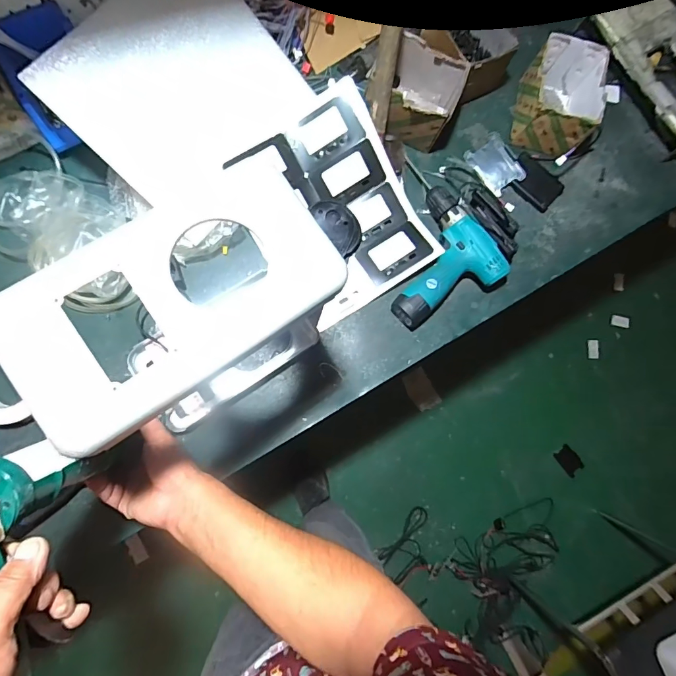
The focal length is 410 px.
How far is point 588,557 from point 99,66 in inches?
69.35

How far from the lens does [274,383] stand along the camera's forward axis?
0.64 m

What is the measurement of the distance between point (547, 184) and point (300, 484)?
3.312ft

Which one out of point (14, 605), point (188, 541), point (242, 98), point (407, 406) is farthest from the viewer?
point (407, 406)

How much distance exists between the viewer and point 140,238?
0.32 m

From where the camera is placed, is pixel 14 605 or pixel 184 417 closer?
pixel 14 605

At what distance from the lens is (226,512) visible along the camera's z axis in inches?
15.94

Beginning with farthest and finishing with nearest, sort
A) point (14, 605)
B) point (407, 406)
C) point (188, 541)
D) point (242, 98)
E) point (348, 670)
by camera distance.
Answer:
point (407, 406) > point (242, 98) > point (188, 541) > point (348, 670) > point (14, 605)

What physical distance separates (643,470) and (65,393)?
5.834 feet

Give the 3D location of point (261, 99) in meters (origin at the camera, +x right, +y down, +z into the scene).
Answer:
(-0.113, -0.354, 0.611)

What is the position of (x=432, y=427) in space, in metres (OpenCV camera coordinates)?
(0.311, 0.296, 1.353)

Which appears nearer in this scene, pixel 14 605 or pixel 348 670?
pixel 14 605

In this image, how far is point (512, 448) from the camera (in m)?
1.35

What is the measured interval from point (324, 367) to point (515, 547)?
1.11 metres

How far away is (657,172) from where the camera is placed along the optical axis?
74.0cm

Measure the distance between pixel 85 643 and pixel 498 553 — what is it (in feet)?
4.15

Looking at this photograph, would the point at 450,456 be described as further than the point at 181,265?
Yes

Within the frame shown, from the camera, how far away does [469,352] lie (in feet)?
4.38

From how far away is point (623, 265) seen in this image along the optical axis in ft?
4.70

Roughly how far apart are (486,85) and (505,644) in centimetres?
153.4

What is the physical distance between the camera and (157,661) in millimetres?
1117

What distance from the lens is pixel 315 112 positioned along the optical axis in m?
0.62

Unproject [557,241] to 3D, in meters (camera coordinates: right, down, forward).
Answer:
(0.380, -0.167, 0.711)
